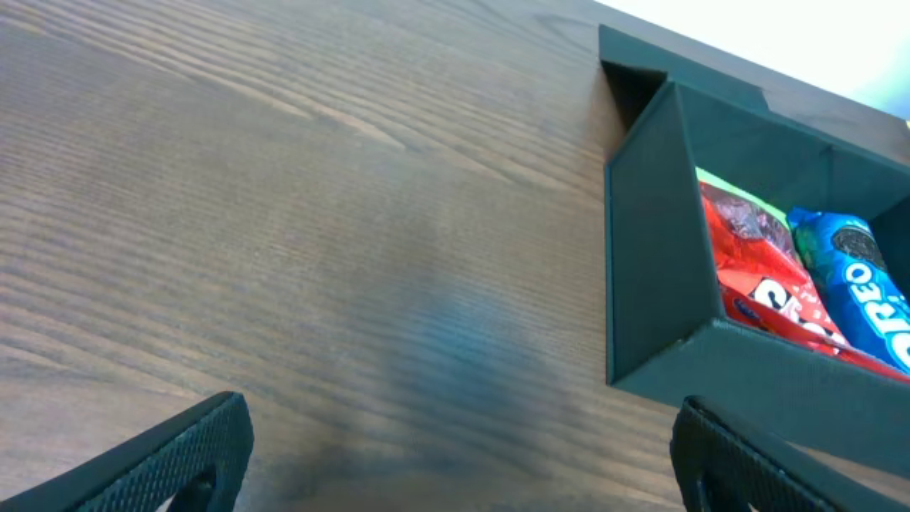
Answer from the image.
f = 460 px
- The box at pixel 684,353 sideways from the fingers: how far? Give it in cm. Digits only. Use signs: + is right.
= 9.9
- How far do I need to slide sideways to line up with the small blue packet at pixel 863,300? Give it in cm. Digits only. Positive means right.
= 24.5
- Compute the depth of the box at pixel 684,353 in camera coordinates. Give it in cm. Digits only.
= 20.1
